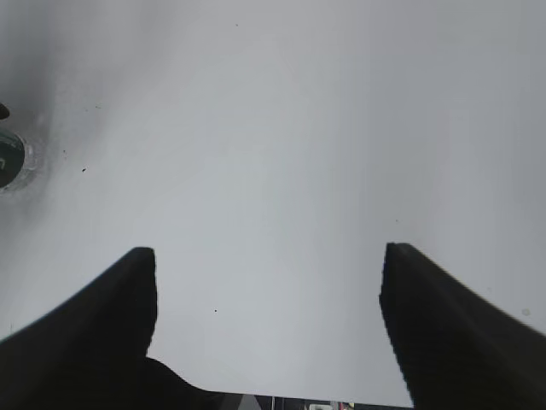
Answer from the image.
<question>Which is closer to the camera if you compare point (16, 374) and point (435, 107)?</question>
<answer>point (16, 374)</answer>
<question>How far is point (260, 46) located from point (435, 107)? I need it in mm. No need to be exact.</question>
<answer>167 mm</answer>
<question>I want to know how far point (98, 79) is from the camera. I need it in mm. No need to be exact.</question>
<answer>401 mm</answer>
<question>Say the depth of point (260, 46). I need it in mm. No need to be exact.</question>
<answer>390 mm</answer>
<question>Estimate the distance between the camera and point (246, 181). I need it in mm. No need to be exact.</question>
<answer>379 mm</answer>
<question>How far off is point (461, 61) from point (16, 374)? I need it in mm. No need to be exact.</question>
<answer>395 mm</answer>
